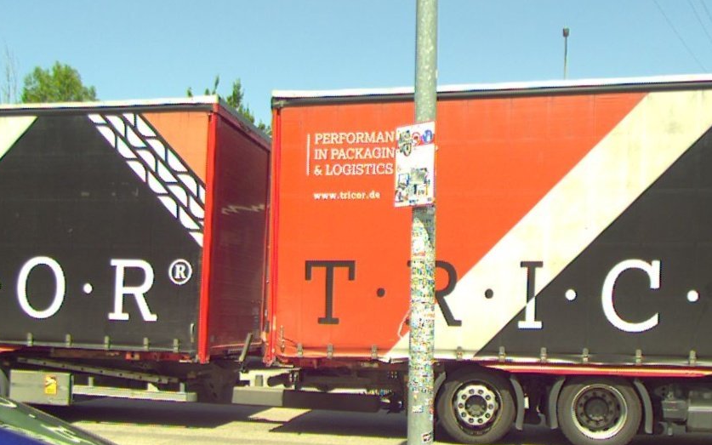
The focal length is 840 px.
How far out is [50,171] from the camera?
10.7 meters

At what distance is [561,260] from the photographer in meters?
9.48

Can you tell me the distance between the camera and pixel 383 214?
9.86 meters

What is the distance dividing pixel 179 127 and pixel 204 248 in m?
1.78

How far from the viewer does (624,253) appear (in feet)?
30.8

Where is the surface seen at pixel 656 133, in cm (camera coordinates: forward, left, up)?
(945, -323, 90)

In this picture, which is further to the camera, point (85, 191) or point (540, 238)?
point (85, 191)

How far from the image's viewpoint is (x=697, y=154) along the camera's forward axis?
370 inches

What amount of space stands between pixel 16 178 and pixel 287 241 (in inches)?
149

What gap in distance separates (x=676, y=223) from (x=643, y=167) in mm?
686

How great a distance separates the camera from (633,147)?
9.49 m

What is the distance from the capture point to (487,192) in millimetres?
9698

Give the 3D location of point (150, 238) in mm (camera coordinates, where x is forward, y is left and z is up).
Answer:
(10416, 2582, -193)

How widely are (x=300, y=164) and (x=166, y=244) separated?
1944 mm

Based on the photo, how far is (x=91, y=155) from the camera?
10658 millimetres

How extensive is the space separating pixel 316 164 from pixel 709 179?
432cm

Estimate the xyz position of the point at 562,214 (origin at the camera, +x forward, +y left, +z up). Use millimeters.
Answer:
(9546, -2291, 66)

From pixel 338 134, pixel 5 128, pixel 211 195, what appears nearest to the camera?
pixel 338 134

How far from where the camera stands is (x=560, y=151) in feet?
31.5

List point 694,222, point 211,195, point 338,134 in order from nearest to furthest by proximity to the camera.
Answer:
point 694,222 < point 338,134 < point 211,195

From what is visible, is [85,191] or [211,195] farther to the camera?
[211,195]

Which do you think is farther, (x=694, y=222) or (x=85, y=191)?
(x=85, y=191)

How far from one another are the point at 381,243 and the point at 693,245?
3.39 m
